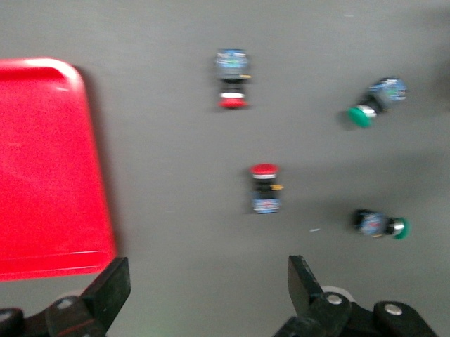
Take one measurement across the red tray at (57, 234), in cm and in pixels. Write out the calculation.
Real size ≈ 33.7 cm
Edges: (57, 60), (57, 275)
Size in the image = 275 - 60 = 215 px
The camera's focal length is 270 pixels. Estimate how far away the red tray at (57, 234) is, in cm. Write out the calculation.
Distance from the camera = focal length * real size / size in the image = 270 * 33.7 / 215 = 42.3 cm
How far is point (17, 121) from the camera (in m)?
0.403
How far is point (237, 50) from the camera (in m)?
0.381
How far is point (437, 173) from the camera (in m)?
0.458
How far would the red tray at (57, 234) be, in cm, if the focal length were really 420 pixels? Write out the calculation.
Distance from the camera = focal length * real size / size in the image = 420 * 33.7 / 215 = 65.8 cm
